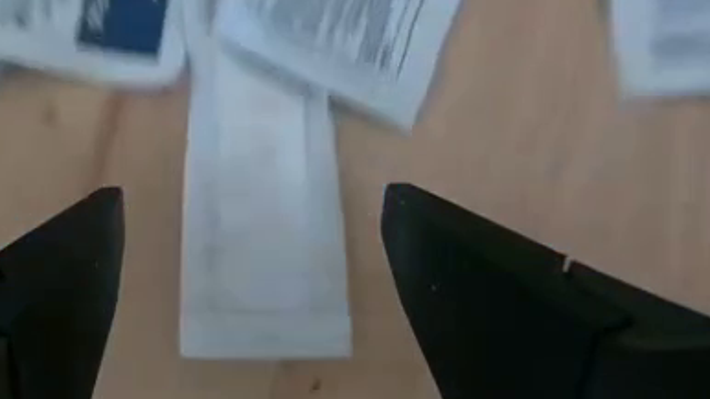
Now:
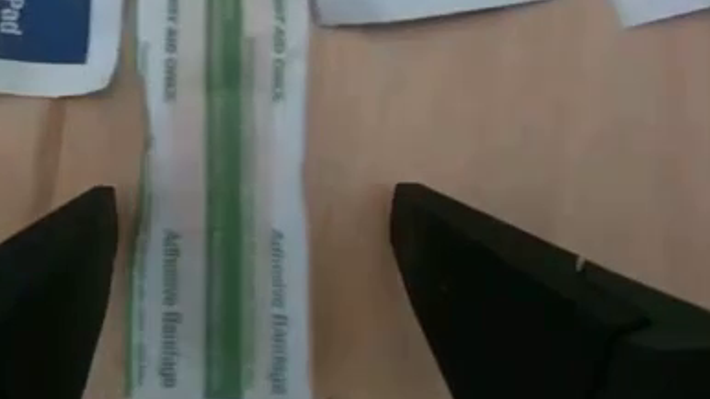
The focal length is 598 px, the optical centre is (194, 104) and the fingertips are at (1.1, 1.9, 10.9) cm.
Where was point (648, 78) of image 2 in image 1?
[641, 142]
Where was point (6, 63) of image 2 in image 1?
[86, 51]
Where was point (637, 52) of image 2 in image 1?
[638, 116]
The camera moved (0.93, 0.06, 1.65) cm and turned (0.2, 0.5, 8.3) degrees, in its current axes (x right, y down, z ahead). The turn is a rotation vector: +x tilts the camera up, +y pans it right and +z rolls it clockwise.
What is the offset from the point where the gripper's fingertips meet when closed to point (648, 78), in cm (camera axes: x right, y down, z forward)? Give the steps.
Match in image 1: (641, 142)
Lens distortion: small
Without the rotation = (641, 142) rotated by (-0.2, -0.5, -8.3) degrees = (634, 80)
Parallax in x = 634 − 648 = -14 px
Pixels from centre = 634 − 194 = 440 px
Depth = (focal length × move right − pixels from centre × move ahead) ÷ parallax = (598 × 0.93 − 440 × 1.65) ÷ (-14) = (556.14 − 726) ÷ (-14) = -169.86 ÷ (-14) = 12.1 cm
Right of the camera = (x − centre x) × depth ÷ focal length = (648 − 194) × 12.1 ÷ 598 = 9.2 cm
Down from the camera = (y − centre y) × depth ÷ focal length = (78 − 104) × 12.1 ÷ 598 = -0.5 cm
Offset = (right, down, depth) − fingertips = (9.2, -0.5, 12.1) − (1.1, 1.9, 10.9) = (8.1, -2.4, 1.2) cm
Would the fingertips close on that exact spot? no
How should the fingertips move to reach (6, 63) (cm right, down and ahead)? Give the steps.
Match in image 1: (86, 51)
Lens distortion: small
Without the rotation = (86, 51) rotated by (-0.2, -0.5, -8.3) degrees = (74, 70)
Parallax in x = 74 − 6 = 68 px
Pixels from centre = 74 − 194 = -120 px
Depth = (focal length × move right − pixels from centre × move ahead) ÷ parallax = (598 × 0.93 − (-120) × 1.65) ÷ 68 = (556.14 − (-198)) ÷ 68 = 754.14 ÷ 68 = 11.1 cm
Right of the camera = (x − centre x) × depth ÷ focal length = (6 − 194) × 11.1 ÷ 598 = -3.5 cm
Down from the camera = (y − centre y) × depth ÷ focal length = (63 − 104) × 11.1 ÷ 598 = -0.8 cm
Offset = (right, down, depth) − fingertips = (-3.5, -0.8, 11.1) − (1.1, 1.9, 10.9) = (-4.6, -2.7, 0.2) cm
Would the fingertips close on that exact spot? no
